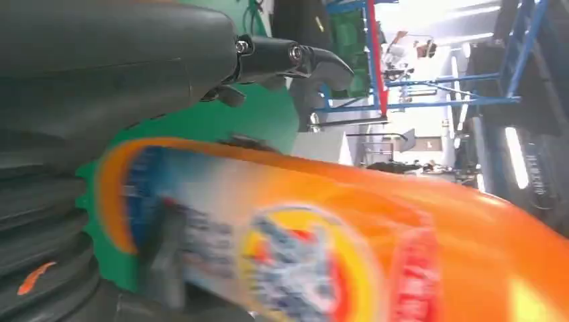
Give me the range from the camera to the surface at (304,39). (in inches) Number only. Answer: 32.9
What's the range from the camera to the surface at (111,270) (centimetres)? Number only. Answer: 33.5
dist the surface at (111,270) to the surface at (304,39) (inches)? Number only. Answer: 29.4
